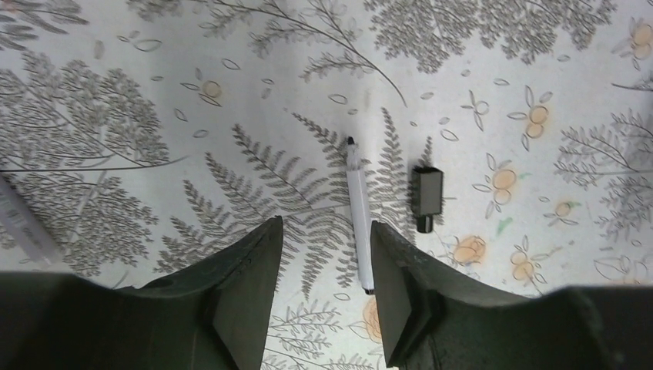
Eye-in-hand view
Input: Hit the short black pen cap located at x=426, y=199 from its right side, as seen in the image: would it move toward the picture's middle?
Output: yes
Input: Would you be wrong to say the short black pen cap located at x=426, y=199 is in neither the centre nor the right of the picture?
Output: yes
